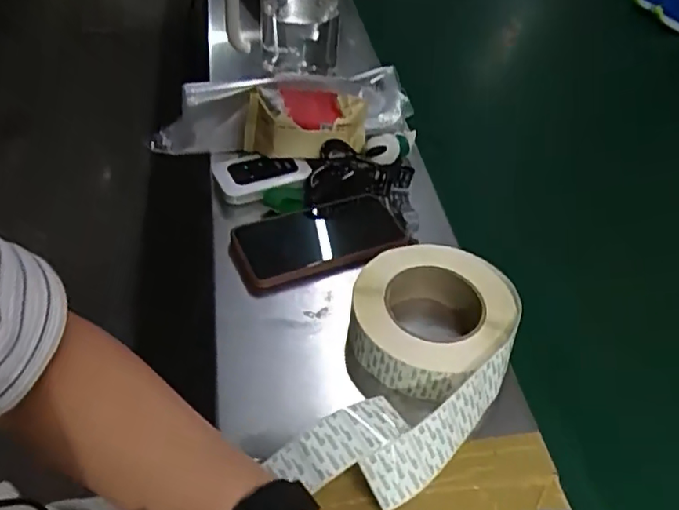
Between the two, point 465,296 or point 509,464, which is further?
point 465,296

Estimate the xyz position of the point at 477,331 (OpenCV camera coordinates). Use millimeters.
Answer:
(107, 59, 462)

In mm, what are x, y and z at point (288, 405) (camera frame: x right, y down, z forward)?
(-42, 125, 493)

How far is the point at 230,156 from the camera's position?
65.5 centimetres

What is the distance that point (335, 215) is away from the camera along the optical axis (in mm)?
611

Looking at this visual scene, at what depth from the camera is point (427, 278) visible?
518mm

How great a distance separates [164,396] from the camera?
36.7 centimetres

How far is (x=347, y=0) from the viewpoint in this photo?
2.956 feet

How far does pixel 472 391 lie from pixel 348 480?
0.355ft

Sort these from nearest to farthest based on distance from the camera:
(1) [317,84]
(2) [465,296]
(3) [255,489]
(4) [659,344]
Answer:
(3) [255,489] < (2) [465,296] < (1) [317,84] < (4) [659,344]

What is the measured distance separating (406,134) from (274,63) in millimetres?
209

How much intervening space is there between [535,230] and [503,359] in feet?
2.721

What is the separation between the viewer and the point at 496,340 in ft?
1.518

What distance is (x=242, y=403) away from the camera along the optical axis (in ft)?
1.598

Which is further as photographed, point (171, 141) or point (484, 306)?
point (171, 141)

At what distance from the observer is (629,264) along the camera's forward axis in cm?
121.8

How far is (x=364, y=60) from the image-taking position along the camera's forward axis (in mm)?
766

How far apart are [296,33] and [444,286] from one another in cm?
39.2

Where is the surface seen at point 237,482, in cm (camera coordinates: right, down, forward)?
(-5.6, 12.5, 32.6)

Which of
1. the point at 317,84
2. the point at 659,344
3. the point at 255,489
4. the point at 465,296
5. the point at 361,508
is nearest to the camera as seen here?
the point at 255,489

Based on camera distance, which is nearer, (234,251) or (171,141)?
(234,251)

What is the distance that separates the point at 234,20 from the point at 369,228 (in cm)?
32.1

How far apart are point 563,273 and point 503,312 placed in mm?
861
